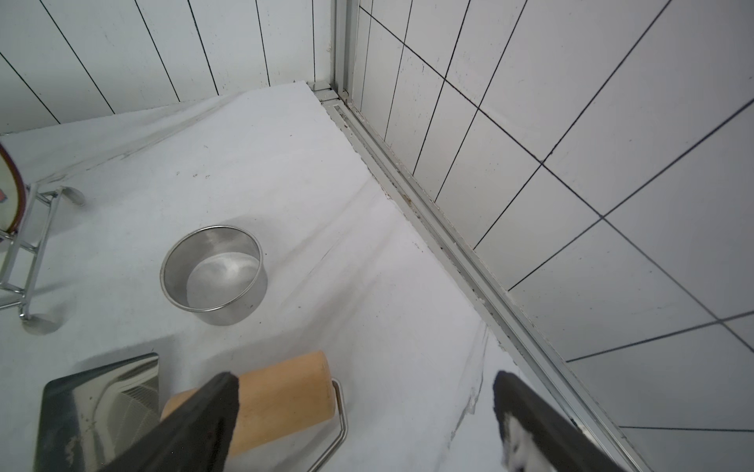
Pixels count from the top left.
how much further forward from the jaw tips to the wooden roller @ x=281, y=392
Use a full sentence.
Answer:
To be level with the wooden roller @ x=281, y=392, the gripper must still advance 3.6 centimetres.
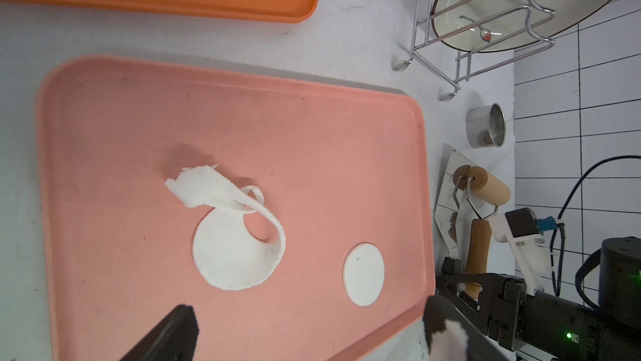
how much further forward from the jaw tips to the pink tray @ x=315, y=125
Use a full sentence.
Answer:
To be level with the pink tray @ x=315, y=125, the gripper must still advance 19.7 centimetres.
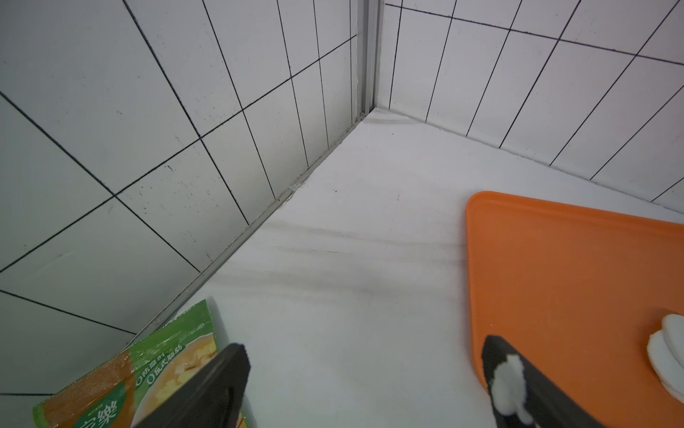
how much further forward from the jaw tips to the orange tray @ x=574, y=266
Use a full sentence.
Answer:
To be level with the orange tray @ x=574, y=266, the gripper must still advance 15.2 centimetres.
